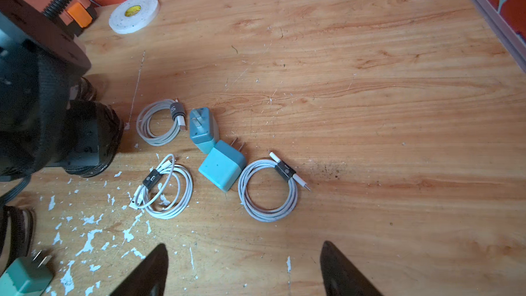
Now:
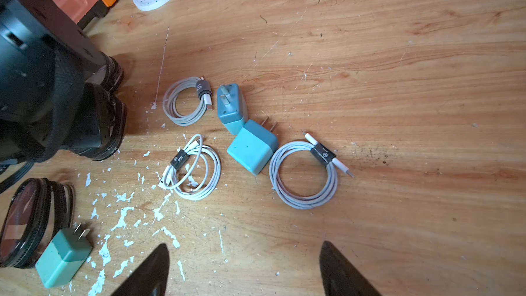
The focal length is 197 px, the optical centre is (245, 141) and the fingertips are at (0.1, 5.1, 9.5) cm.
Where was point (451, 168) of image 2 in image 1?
[387, 180]
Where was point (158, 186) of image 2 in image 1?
[129, 206]
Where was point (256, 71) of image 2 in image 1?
[227, 95]
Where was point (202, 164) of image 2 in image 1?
[175, 183]
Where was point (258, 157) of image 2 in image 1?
[227, 175]
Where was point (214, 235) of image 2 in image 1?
[185, 252]
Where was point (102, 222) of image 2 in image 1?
[66, 247]
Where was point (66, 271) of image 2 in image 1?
out of view
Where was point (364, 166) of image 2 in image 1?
[320, 180]
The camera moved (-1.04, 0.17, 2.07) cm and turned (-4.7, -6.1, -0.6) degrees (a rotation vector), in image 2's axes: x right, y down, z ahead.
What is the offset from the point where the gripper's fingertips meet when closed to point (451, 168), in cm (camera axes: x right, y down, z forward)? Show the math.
Match in image 1: (387, 180)
Lens distortion: small
With the camera's turn undone = (387, 180) rotated by (4.7, 6.1, 0.6) degrees = (419, 168)
Shift in x = 419 - 451 = -32 px
Pixels from centre = 419 - 245 = 174 px
Depth = (focal length × move right - pixels from centre × move ahead) / shift = (197 × (-1.04) - 174 × 2.07) / (-32) = (-204.88 - 360.18) / (-32) = -565.06 / (-32) = 17.7 cm
Right of the camera ≈ 18.6 cm
Down from the camera ≈ 2.3 cm
From the fingertips = (right, down, depth) - fingertips = (18.6, 2.3, 17.7) - (0.1, 5.1, 9.5) = (18.5, -2.8, 8.2) cm
Would the fingertips close on that exact spot? no
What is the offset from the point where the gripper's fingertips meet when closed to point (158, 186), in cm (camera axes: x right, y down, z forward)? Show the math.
Match in image 1: (129, 206)
Lens distortion: small
With the camera's turn undone = (129, 206) rotated by (4.7, 6.1, 0.6) degrees = (157, 185)
Shift in x = 157 - 158 = -1 px, too small to triangulate
Depth by eye ≈ 25.8 cm
Right of the camera ≈ -11.4 cm
Down from the camera ≈ 5.5 cm
From the fingertips = (right, down, depth) - fingertips = (-11.4, 5.5, 25.8) - (0.1, 5.1, 9.5) = (-11.5, 0.4, 16.3) cm
Would the fingertips close on that exact spot? no
